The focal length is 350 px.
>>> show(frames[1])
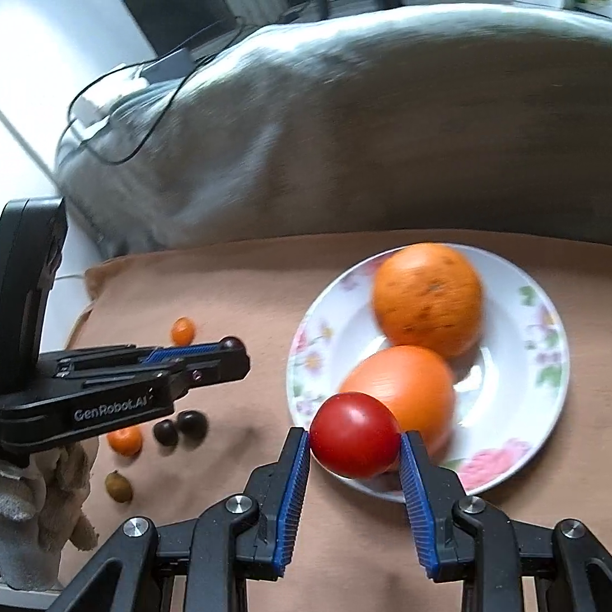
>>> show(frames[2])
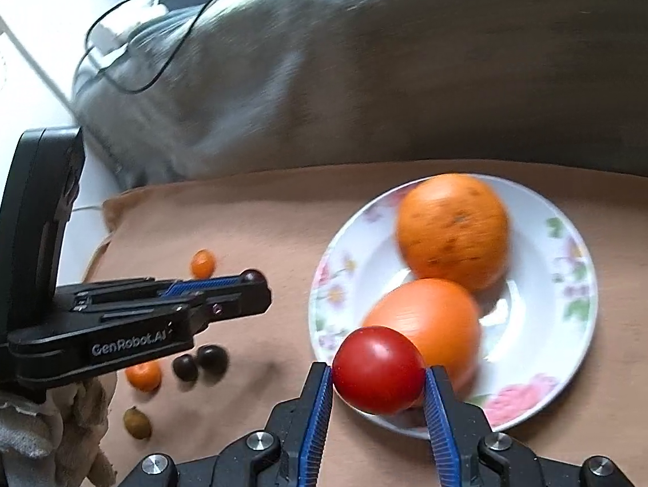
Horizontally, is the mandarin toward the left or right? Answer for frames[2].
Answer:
Right
